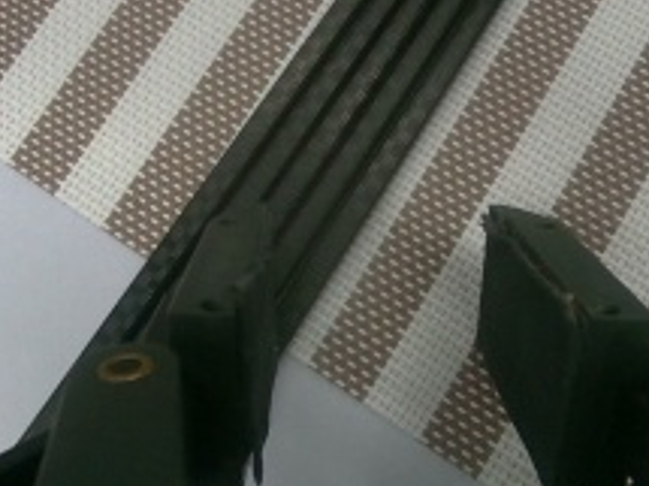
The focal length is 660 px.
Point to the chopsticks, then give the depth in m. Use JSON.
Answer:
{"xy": [390, 76], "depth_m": 0.119}

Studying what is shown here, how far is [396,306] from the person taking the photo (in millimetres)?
118

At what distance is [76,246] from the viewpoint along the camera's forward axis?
0.397 ft

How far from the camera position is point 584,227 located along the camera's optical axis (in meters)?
0.118

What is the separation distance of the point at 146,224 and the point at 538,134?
0.074 meters

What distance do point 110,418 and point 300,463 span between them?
60mm

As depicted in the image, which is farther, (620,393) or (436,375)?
(436,375)

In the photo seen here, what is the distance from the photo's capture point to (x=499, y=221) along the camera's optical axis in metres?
0.092

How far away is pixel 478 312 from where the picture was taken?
0.384ft

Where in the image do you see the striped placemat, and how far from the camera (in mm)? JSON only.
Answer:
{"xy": [644, 76], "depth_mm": 121}

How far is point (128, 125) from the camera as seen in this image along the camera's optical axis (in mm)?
123

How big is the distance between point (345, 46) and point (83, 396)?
79mm

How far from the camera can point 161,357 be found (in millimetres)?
71

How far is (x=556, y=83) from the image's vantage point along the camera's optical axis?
122mm

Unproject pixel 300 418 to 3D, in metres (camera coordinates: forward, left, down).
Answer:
(0.116, 0.004, 0.031)

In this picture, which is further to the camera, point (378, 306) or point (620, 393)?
point (378, 306)

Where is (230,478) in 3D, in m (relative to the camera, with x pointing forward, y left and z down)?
(0.079, 0.011, 0.028)

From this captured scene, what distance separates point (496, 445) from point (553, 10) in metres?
0.081
